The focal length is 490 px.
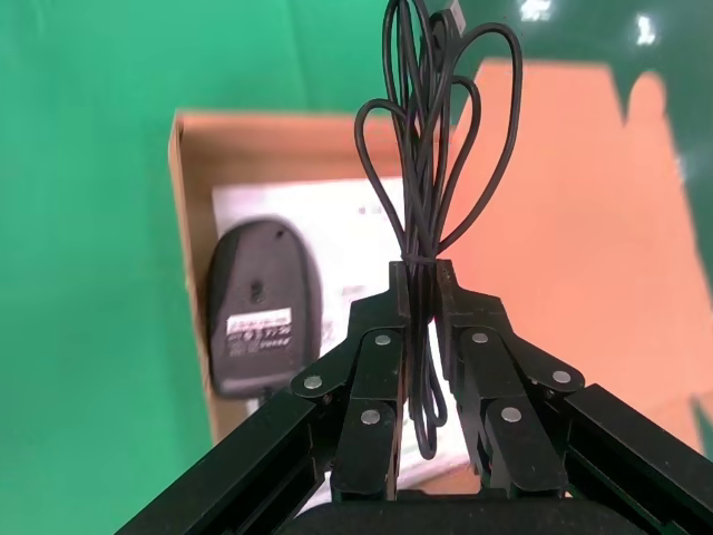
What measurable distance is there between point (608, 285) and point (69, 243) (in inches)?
14.13

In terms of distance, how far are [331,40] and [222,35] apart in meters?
0.083

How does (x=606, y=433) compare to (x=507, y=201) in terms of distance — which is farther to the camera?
(x=507, y=201)

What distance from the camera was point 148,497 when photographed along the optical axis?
261 millimetres

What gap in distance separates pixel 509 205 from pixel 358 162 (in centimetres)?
11.1

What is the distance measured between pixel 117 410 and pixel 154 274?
7.5 cm

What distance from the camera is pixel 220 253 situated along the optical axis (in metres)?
0.289

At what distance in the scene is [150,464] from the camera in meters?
0.263

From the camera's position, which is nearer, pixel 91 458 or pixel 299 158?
pixel 91 458

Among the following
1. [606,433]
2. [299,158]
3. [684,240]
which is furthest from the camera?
[684,240]

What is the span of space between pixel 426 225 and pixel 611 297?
278mm

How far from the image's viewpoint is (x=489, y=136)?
0.344 m

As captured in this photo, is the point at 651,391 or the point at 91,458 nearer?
the point at 91,458

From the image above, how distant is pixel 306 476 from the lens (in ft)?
0.306

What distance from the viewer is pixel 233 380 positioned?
0.911 feet

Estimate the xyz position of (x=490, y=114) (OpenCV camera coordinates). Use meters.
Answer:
(0.100, -0.113, 0.354)

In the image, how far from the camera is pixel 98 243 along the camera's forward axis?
0.901 ft

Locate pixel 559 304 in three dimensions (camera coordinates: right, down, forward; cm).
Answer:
(14.4, 2.6, 33.4)

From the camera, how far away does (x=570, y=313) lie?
33.7 centimetres

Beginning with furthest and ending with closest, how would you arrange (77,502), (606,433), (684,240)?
(684,240)
(77,502)
(606,433)

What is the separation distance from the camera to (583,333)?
1.110 ft

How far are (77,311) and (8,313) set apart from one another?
0.029 meters

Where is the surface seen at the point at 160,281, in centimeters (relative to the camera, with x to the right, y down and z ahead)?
(-11.1, 0.8, 28.5)
